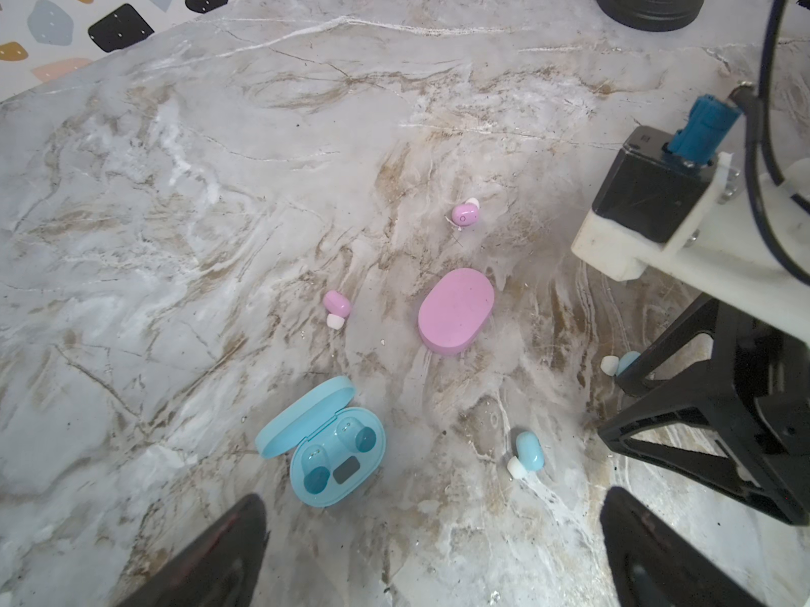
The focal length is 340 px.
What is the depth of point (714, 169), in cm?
11.7
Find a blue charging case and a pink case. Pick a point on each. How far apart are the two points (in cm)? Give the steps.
Blue charging case: at (335, 433), depth ≈ 20.6 cm
Pink case: at (456, 306), depth ≈ 22.6 cm
Gap across the image ≈ 10.4 cm
Depth gap = 22.6 - 20.6 = 2.0 cm
Distance = √(gap across the image² + depth gap²) = √(10.4² + 2.0²) = 10.6 cm
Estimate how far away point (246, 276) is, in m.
0.27
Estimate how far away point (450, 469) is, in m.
0.21
